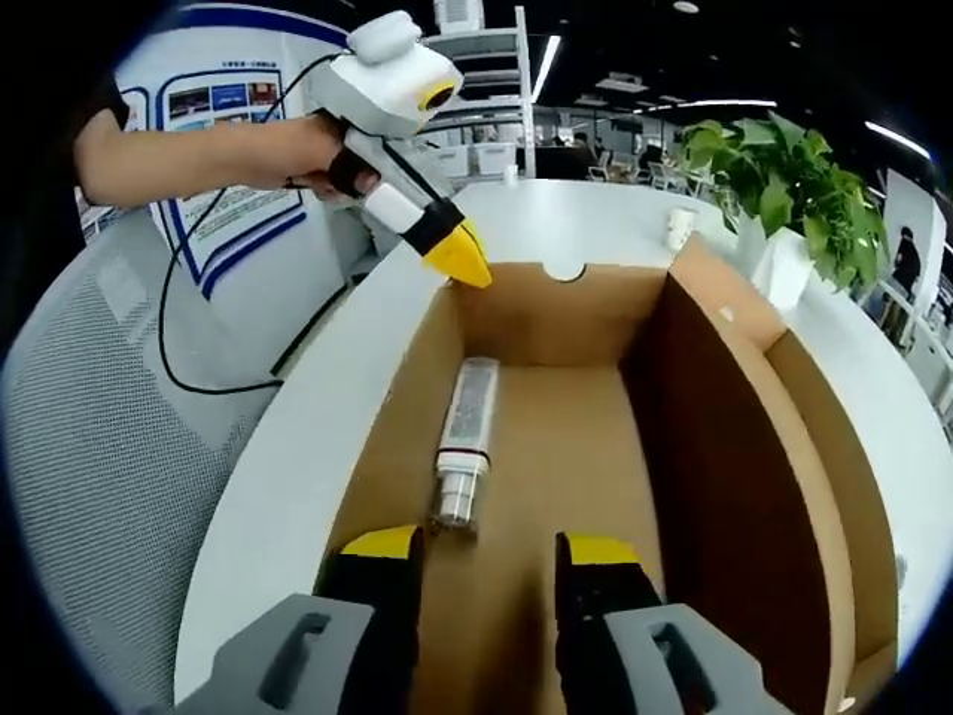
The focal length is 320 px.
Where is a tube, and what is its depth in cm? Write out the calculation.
Position in the image: (465, 443)
Endpoints: (441, 439), (489, 446)
Size in the image = sqrt((489 - 441)^2 + (446 - 439)^2) = 49 px
Physical size ≈ 2.7 cm
Depth = focal length * physical size / size in the image = 320 * 2.7 / 49 = 17.6 cm
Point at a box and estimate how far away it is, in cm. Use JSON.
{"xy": [670, 423], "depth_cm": 17.9}
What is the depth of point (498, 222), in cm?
60.6
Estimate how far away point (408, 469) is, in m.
0.136
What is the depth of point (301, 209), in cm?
153.6
